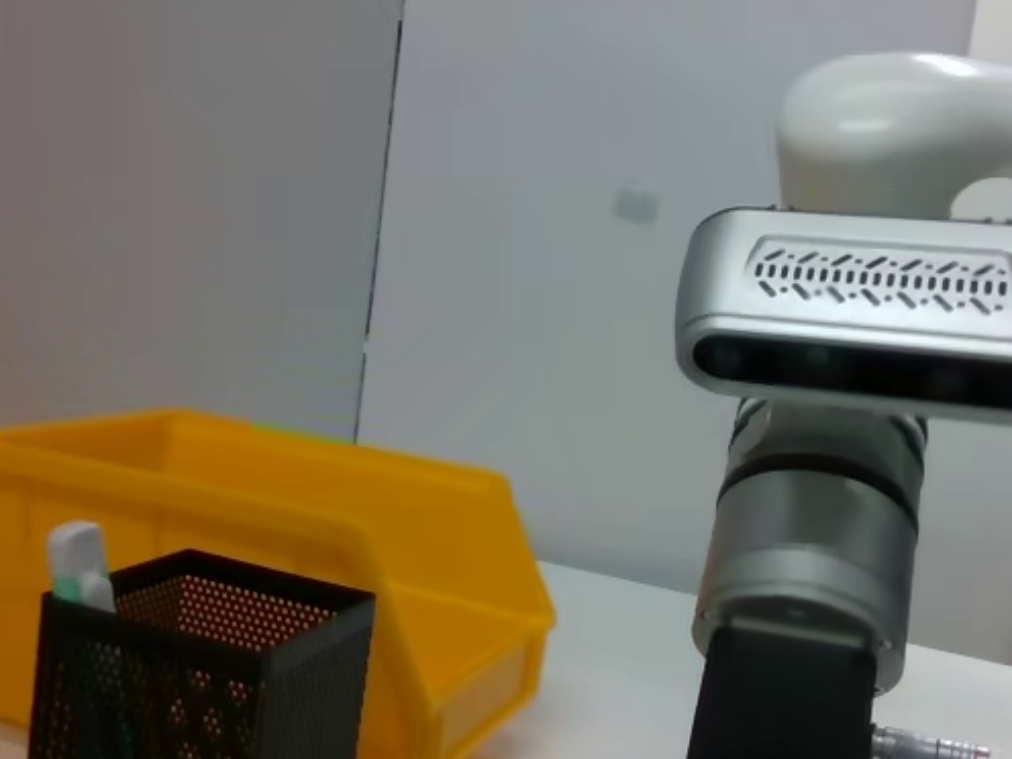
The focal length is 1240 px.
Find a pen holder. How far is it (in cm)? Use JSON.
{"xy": [192, 749], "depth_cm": 33.6}
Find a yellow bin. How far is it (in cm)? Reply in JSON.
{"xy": [423, 533], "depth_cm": 56.9}
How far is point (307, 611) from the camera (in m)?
0.40
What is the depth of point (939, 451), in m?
2.60
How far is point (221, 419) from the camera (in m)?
0.61
